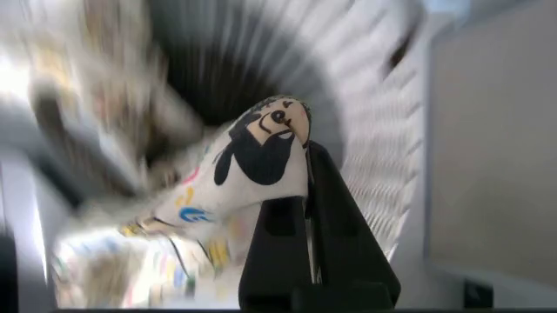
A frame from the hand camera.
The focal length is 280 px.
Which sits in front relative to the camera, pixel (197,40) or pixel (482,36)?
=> Pixel (197,40).
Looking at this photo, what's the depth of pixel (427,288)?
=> 880 mm.
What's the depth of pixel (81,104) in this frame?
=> 202 mm.
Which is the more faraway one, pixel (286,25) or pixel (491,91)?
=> Pixel (491,91).
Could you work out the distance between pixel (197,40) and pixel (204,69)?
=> 67 mm.
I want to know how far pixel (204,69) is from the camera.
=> 608 mm.
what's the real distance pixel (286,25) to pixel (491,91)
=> 734 mm.
